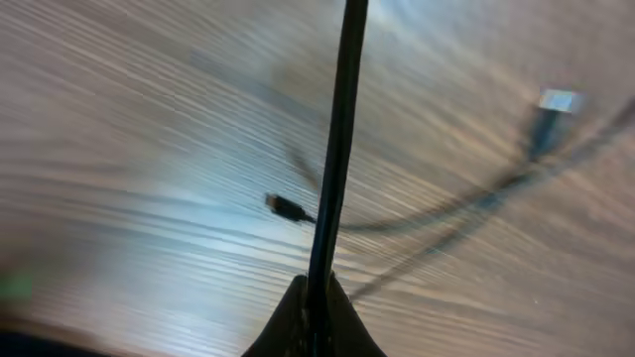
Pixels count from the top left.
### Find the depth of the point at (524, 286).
27 centimeters.

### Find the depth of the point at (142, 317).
29 centimeters.

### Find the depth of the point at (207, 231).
25 centimeters.

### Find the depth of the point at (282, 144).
22 centimeters.

